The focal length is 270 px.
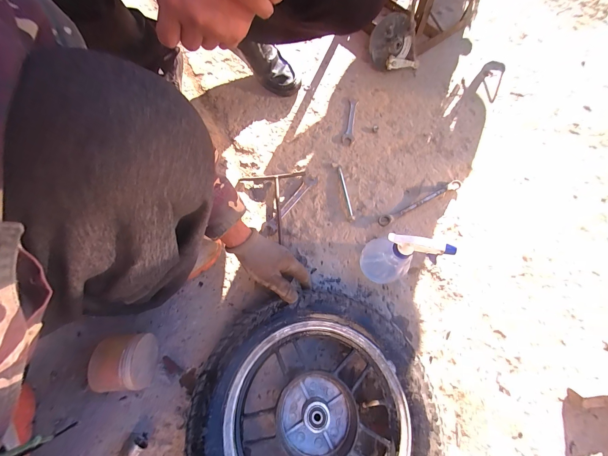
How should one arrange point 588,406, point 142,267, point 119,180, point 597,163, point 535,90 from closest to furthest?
point 119,180 → point 142,267 → point 588,406 → point 597,163 → point 535,90

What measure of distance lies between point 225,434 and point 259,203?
1.360ft

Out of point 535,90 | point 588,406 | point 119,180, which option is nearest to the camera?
point 119,180

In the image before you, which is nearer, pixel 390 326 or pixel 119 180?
pixel 119 180

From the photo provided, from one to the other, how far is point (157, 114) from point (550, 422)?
2.324 ft

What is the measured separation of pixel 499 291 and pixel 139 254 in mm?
628

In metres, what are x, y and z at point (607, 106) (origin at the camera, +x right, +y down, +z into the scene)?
(0.822, -0.330, 0.723)

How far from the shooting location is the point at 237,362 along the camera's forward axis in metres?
0.423

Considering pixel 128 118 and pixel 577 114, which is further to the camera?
pixel 577 114

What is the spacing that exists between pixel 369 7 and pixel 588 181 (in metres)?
0.663

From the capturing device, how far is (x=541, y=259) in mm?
565

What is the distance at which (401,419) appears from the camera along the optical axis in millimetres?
405

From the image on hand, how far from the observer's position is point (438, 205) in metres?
0.605

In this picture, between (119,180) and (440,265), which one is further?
(440,265)

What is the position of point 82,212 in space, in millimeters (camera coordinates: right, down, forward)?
(-126, -9, 155)

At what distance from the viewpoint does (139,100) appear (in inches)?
6.21

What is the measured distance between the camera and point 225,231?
42.1cm

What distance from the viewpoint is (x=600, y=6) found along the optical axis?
87.2cm

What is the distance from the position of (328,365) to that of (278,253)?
0.222 metres

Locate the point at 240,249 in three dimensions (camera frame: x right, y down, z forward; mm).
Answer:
(-101, 34, 430)

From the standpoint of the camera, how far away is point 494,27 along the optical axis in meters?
0.809

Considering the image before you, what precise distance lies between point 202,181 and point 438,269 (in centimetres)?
51.6

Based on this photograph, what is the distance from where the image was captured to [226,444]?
0.385m
